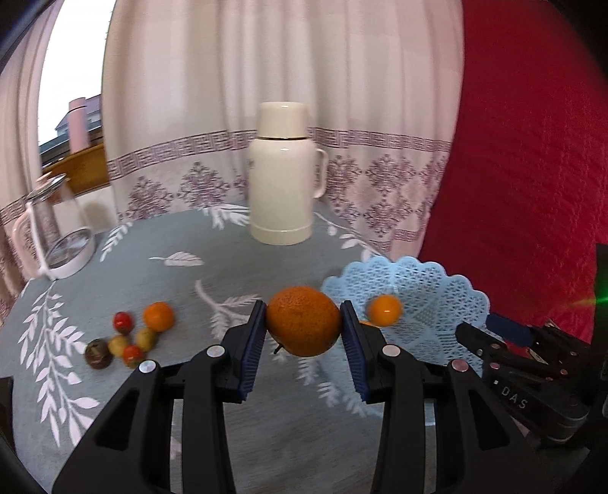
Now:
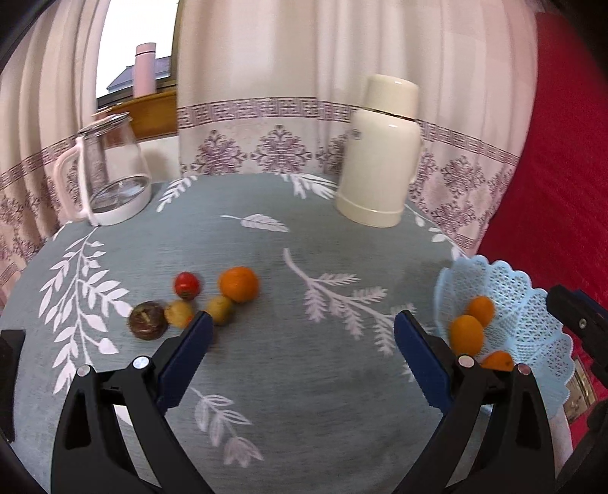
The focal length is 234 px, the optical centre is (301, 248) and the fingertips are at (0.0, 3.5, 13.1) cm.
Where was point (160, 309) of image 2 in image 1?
[104, 343]
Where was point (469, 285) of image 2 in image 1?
[370, 286]
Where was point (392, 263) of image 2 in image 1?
[296, 278]
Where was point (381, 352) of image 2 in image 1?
[275, 360]
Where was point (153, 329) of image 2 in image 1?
[101, 359]
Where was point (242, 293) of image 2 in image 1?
[161, 323]
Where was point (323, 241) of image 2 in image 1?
[232, 268]
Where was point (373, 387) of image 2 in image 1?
[269, 391]
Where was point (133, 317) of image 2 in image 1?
[87, 352]
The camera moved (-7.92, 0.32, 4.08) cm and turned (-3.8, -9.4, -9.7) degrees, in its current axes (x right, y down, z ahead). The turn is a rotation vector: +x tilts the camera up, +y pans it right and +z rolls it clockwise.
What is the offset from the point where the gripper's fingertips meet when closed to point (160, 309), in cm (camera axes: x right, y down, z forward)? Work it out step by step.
Same point in image 1: (104, 343)
Lens distortion: too large to triangulate
Depth by eye ~ 18.8 cm
Right of the camera ~ -13.4 cm
Down from the camera ~ 5.8 cm
Offset = (right, down, depth) - fingertips = (-13.4, 5.8, 18.8) - (0.0, 3.5, 13.1) = (-13.4, 2.3, 5.7) cm
Would the fingertips close on that exact spot? no
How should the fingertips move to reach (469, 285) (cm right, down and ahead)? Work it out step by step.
Same point in image 1: (370, 286)
Lens distortion: too large to triangulate
Depth by eye ~ 23.0 cm
Right of the camera ~ 20.5 cm
Down from the camera ~ 4.5 cm
Offset = (right, down, depth) - fingertips = (20.5, 4.5, 23.0) - (0.0, 3.5, 13.1) = (20.5, 1.0, 9.9) cm
Would the fingertips close on that exact spot? no
